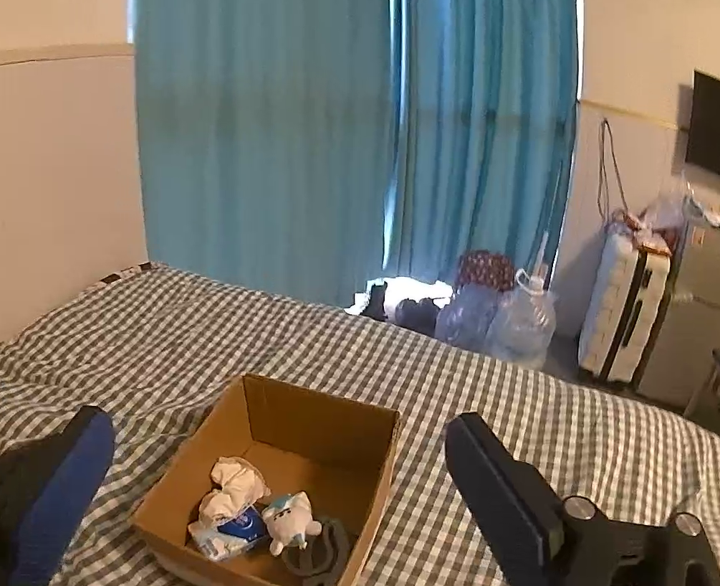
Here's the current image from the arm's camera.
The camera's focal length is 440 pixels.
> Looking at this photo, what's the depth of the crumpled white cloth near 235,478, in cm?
41.8 cm
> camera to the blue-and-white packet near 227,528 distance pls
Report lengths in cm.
37.8 cm
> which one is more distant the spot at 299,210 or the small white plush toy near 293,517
the spot at 299,210
